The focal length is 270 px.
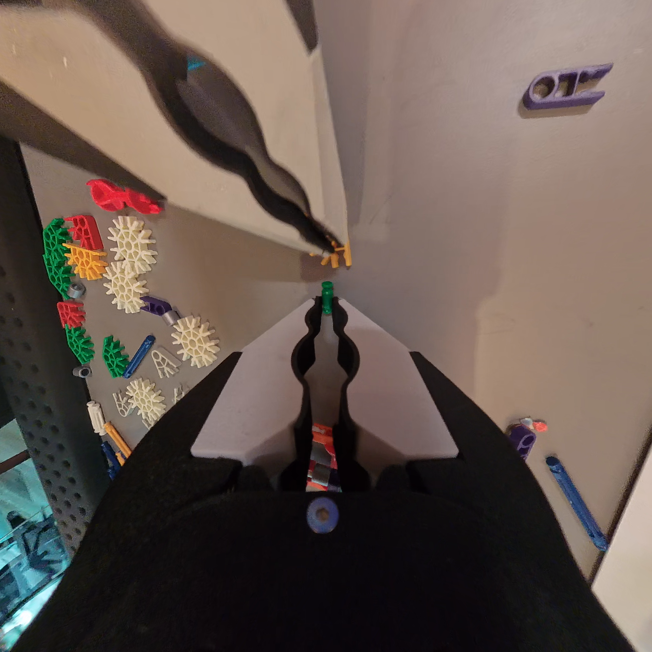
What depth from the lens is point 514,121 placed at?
0.357ft

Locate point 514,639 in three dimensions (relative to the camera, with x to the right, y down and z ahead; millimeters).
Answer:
(26, 42, 37)

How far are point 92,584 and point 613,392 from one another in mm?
187

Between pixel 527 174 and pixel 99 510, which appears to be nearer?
pixel 99 510

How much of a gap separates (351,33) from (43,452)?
1.426 feet

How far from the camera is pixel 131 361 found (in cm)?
22.4

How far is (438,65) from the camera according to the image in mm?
111

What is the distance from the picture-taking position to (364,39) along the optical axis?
0.117m

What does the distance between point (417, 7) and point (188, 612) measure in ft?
0.620

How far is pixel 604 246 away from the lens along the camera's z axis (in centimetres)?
11.1

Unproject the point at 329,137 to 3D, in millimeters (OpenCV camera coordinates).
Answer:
(1, -57, 83)

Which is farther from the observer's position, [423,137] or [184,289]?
[184,289]

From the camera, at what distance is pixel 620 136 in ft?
0.330

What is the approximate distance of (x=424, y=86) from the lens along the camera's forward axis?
0.115m

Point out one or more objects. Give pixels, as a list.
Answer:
- short green rod (326, 296)

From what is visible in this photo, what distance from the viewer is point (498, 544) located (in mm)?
46

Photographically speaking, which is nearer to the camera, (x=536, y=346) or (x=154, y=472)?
(x=154, y=472)

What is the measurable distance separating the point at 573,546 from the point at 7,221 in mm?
430
